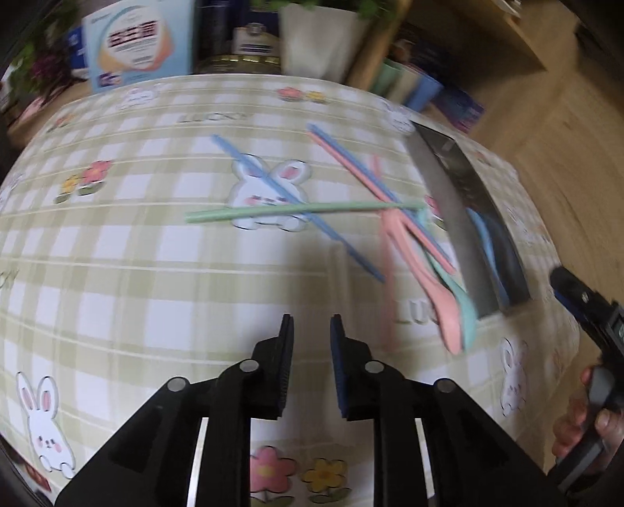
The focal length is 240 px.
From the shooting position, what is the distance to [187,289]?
0.496ft

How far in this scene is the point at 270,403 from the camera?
0.066 meters

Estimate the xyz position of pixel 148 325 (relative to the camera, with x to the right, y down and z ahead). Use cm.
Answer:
(-11.0, 4.5, 13.2)

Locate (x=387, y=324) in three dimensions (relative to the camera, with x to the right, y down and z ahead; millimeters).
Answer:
(60, 50, 175)

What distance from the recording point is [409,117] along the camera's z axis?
1.239 ft

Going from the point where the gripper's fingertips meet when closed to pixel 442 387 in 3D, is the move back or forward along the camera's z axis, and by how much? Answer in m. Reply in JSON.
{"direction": "back", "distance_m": 0.067}

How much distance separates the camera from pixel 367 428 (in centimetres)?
13.4

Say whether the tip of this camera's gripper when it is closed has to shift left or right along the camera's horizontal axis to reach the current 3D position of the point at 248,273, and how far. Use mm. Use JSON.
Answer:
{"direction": "left", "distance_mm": 44}

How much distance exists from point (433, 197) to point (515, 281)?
5.95 inches

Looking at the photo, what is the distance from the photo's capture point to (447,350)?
0.176 metres

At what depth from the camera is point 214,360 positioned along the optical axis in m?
0.135

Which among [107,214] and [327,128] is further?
[327,128]

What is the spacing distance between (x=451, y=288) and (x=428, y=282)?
0.022 m

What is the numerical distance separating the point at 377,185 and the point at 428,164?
103mm

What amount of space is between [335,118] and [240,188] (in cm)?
19.9

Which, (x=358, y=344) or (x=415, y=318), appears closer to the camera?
(x=358, y=344)

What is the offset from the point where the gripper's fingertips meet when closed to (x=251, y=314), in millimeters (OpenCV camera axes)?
(-39, 2, 25)

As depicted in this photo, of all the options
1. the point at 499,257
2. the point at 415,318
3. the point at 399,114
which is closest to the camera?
the point at 415,318

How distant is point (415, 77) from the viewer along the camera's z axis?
37.8 cm

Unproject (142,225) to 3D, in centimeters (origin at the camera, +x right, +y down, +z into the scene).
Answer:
(-13.8, -2.8, 16.2)

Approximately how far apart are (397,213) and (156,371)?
0.771 feet

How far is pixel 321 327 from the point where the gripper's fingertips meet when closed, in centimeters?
3.5

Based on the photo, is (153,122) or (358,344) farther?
(153,122)

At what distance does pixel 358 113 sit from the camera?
0.331 meters

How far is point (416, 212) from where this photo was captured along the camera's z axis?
8.95 inches

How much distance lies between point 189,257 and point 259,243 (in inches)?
2.14

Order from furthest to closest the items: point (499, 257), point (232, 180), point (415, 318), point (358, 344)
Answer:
1. point (499, 257)
2. point (232, 180)
3. point (415, 318)
4. point (358, 344)
